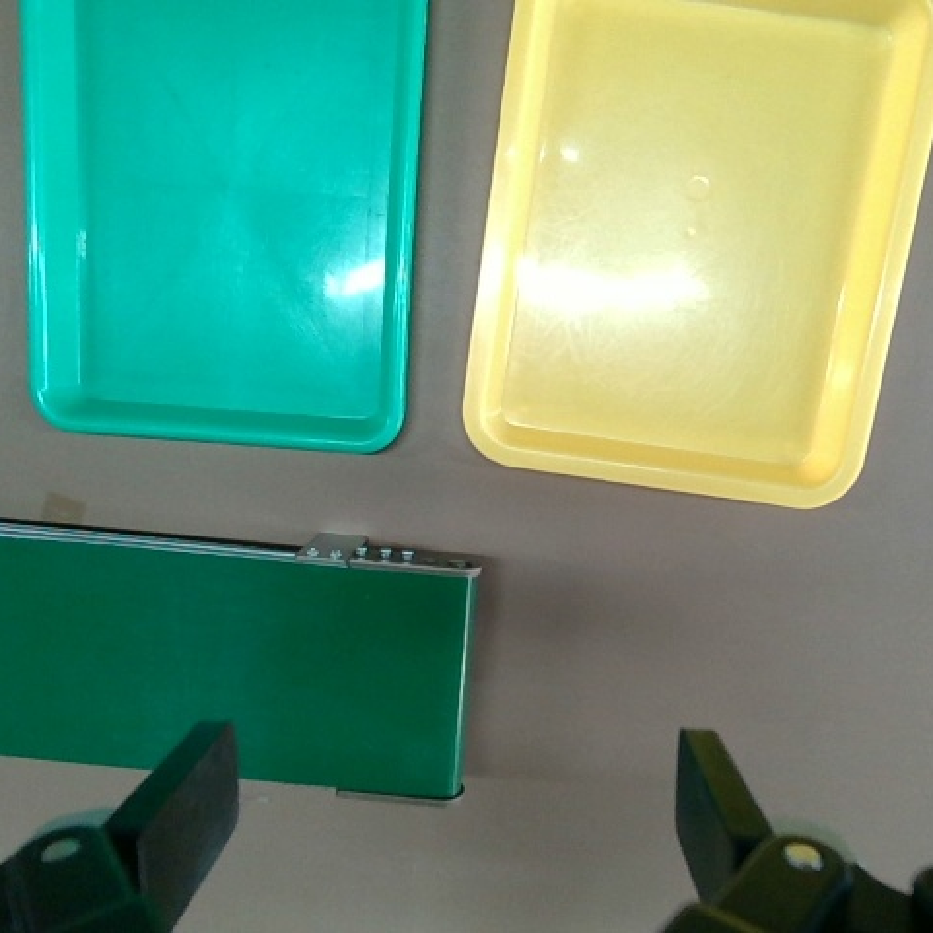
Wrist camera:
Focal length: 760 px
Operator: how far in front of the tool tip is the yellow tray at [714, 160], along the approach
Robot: Looks like 35.2 centimetres.
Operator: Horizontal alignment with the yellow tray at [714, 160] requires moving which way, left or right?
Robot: Should be right.
